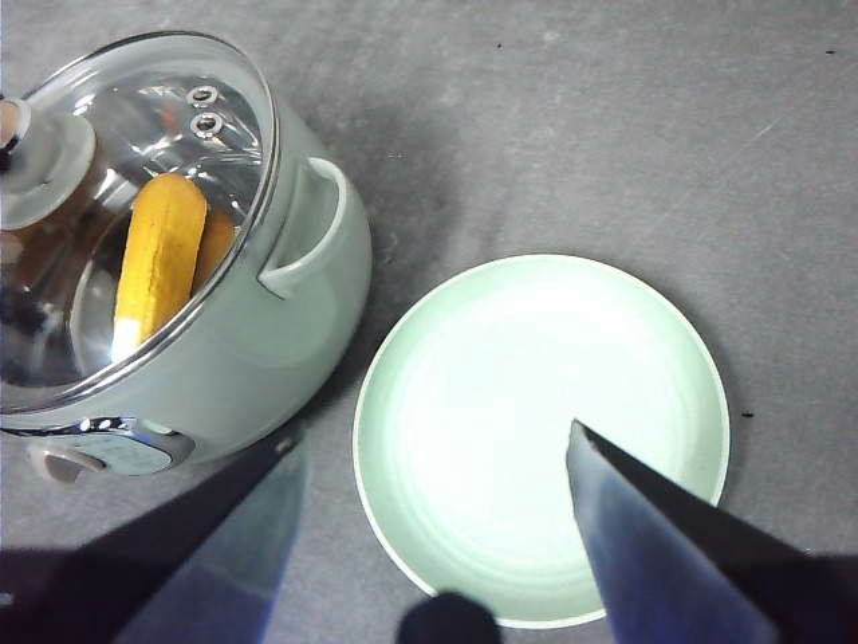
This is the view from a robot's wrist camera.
In a sideways sweep starting at the far left edge of the camera view, does the gripper line up with the lid at pixel (177, 103) after or before its current spot?
before

Would the lid at pixel (177, 103) be cut away before the middle if you cropped the photo bit by bit from its left side?
yes

If the corn at pixel (168, 218) were moved to the opposite side of the gripper, would it then be to the right of the gripper from the camera's view?
yes

Is the left half of the image free of the corn at pixel (168, 218)?
no

